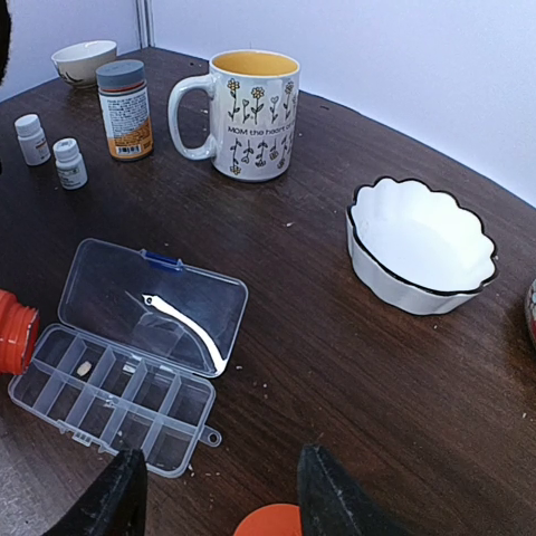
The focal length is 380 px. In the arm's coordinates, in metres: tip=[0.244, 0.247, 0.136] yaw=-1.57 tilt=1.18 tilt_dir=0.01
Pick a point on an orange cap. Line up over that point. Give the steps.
Orange cap: at (275, 519)
Going straight down, the gripper lands at: (225, 515)
Offset right in the image ~ 0.029 m
Offset up in the image ~ -0.004 m
Image right, in the arm's axes = (cos(yaw), sin(yaw)) = (cos(-1.57), sin(-1.57)) = (0.001, -1.000)
Image up, in the arm's axes = (-sin(yaw), cos(yaw)) = (1.000, 0.001)
Move = offset right * image right + offset up * image up = 0.029 * (0.001, -1.000) + (-0.004) * (1.000, 0.001) = (-0.004, -0.029) m
New position = tip + move = (0.244, 0.247) + (-0.004, -0.029) = (0.240, 0.218) m
Length of the move = sqrt((-0.004)**2 + (-0.029)**2) = 0.029 m
Already lined up (within 0.02 m)? 0.029 >= 0.02, so no
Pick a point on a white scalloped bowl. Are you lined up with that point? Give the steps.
White scalloped bowl: at (422, 251)
Going straight down, the gripper lands at: (225, 515)
Offset right in the image ~ 0.185 m
Offset up in the image ~ 0.201 m
Image right, in the arm's axes = (cos(yaw), sin(yaw)) = (cos(-1.57), sin(-1.57)) = (0.001, -1.000)
Image up, in the arm's axes = (-sin(yaw), cos(yaw)) = (1.000, 0.001)
Move = offset right * image right + offset up * image up = 0.185 * (0.001, -1.000) + 0.201 * (1.000, 0.001) = (0.201, -0.185) m
New position = tip + move = (0.244, 0.247) + (0.201, -0.185) = (0.445, 0.062) m
Length of the move = sqrt(0.201**2 + (-0.185)**2) = 0.273 m
Lined up (within 0.02 m)? 0.273 >= 0.02, so no
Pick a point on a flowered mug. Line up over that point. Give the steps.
Flowered mug: at (250, 86)
Going straight down, the gripper lands at: (225, 515)
Offset right in the image ~ 0.029 m
Offset up in the image ~ 0.297 m
Image right, in the arm's axes = (cos(yaw), sin(yaw)) = (cos(-1.57), sin(-1.57)) = (0.001, -1.000)
Image up, in the arm's axes = (-sin(yaw), cos(yaw)) = (1.000, 0.001)
Move = offset right * image right + offset up * image up = 0.029 * (0.001, -1.000) + 0.297 * (1.000, 0.001) = (0.297, -0.029) m
New position = tip + move = (0.244, 0.247) + (0.297, -0.029) = (0.541, 0.218) m
Length of the move = sqrt(0.297**2 + (-0.029)**2) = 0.298 m
Already lined up (within 0.02 m)? 0.298 >= 0.02, so no
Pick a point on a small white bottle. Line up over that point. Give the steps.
Small white bottle: at (29, 133)
Going straight down, the gripper lands at: (225, 515)
Offset right in the image ~ -0.222 m
Offset up in the image ~ 0.359 m
Image right, in the arm's axes = (cos(yaw), sin(yaw)) = (cos(-1.57), sin(-1.57)) = (0.001, -1.000)
Image up, in the arm's axes = (-sin(yaw), cos(yaw)) = (1.000, 0.001)
Move = offset right * image right + offset up * image up = -0.222 * (0.001, -1.000) + 0.359 * (1.000, 0.001) = (0.359, 0.222) m
New position = tip + move = (0.244, 0.247) + (0.359, 0.222) = (0.603, 0.469) m
Length of the move = sqrt(0.359**2 + 0.222**2) = 0.422 m
Already lined up (within 0.02 m)? 0.422 >= 0.02, so no
